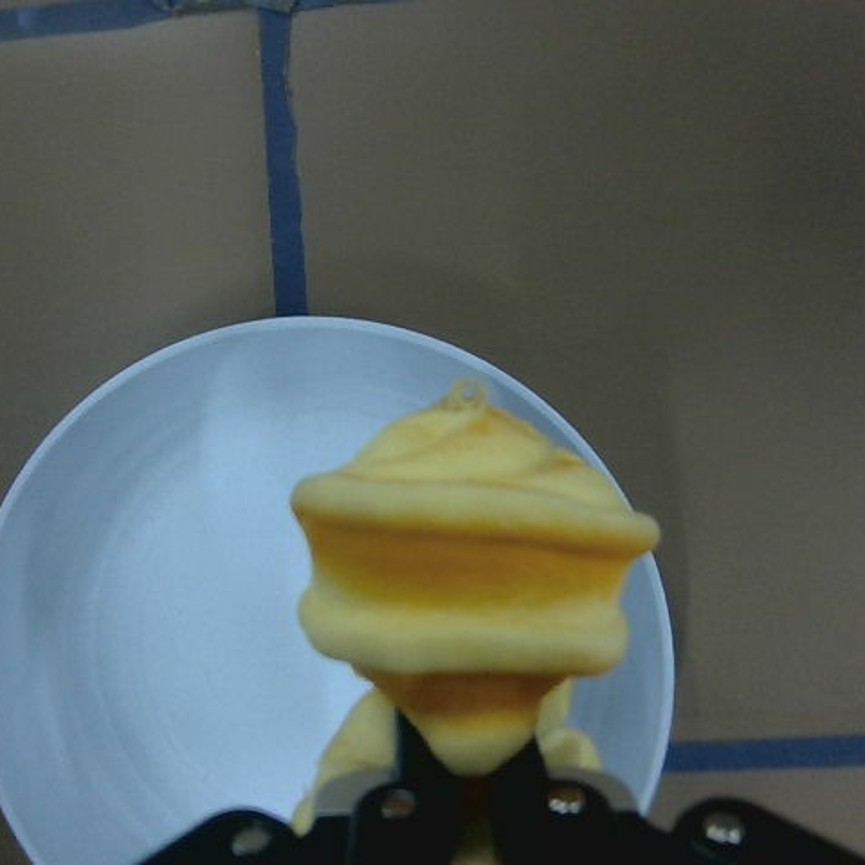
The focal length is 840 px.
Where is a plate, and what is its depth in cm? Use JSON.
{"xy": [152, 692], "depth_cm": 26.7}
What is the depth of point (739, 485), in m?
0.255
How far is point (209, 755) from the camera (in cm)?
26.8
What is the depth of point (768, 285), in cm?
25.1
